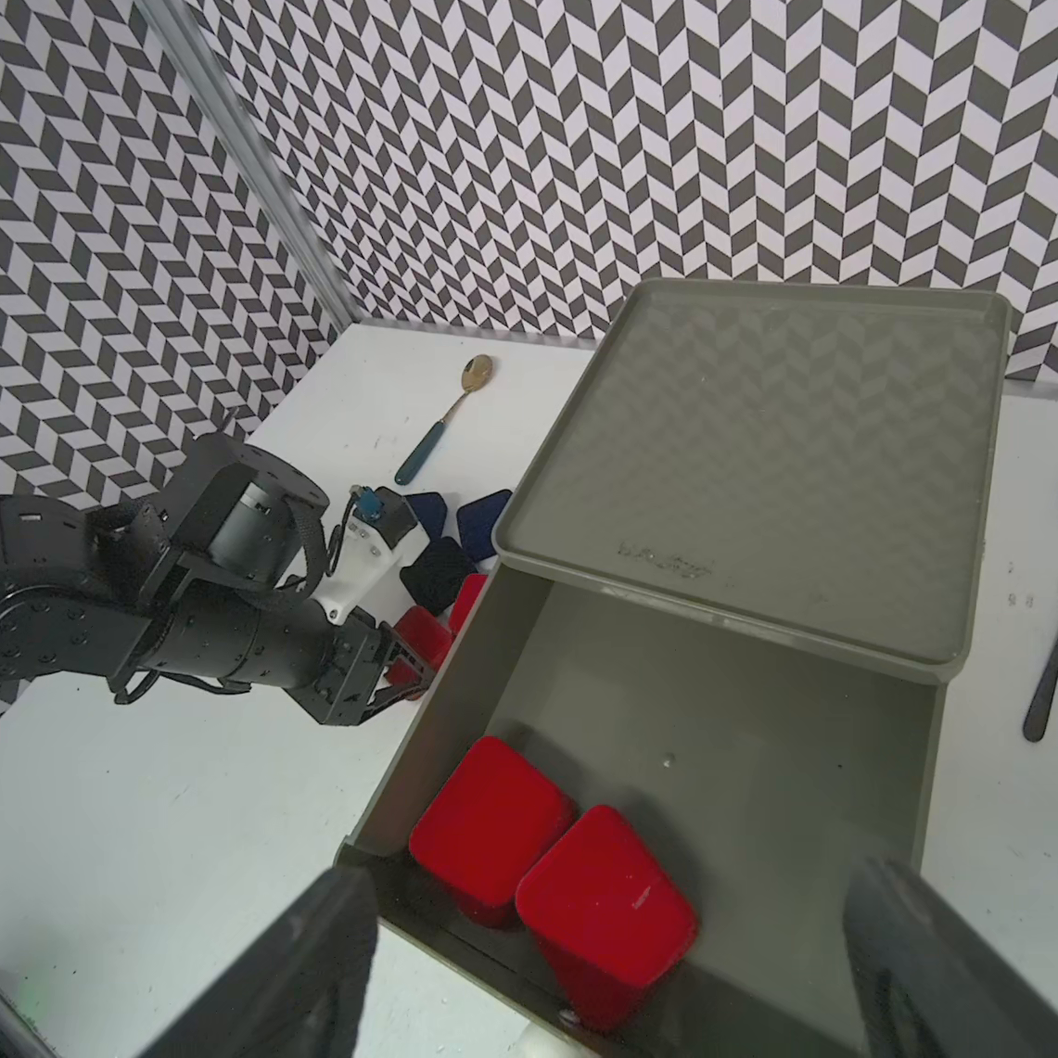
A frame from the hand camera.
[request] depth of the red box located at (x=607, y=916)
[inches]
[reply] About 9.2 inches
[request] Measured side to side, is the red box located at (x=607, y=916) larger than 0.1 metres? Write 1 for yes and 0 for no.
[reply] 0
